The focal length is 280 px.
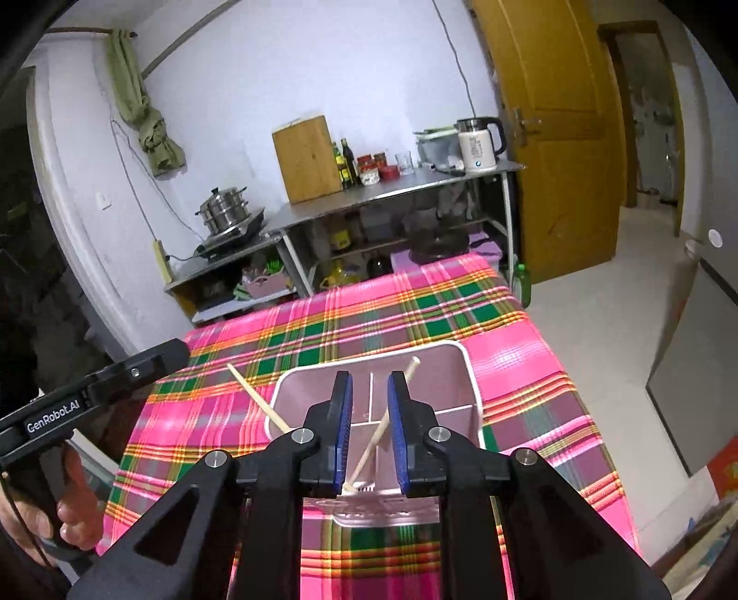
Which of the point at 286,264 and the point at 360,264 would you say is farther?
the point at 360,264

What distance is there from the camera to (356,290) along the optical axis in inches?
22.83

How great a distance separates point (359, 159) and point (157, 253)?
1179mm

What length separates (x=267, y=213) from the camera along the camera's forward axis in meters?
1.532

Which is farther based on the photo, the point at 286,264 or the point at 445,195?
the point at 445,195

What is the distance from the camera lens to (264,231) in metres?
1.166

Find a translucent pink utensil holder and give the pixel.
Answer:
(418, 397)

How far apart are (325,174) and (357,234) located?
0.376m

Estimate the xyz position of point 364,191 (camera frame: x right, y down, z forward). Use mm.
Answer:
(-16, -550, 1238)

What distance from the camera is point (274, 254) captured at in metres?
1.270

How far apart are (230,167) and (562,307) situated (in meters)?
2.010

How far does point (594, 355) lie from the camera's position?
0.966 meters

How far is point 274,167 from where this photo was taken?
1398mm

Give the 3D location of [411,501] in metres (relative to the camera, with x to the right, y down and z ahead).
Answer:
(0.031, 0.137, 0.168)

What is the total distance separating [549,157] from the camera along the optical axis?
3.380 feet

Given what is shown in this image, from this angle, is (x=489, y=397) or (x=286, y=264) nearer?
(x=489, y=397)

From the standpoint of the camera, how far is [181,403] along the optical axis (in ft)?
1.438

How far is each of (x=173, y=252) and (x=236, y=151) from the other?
68.2 centimetres
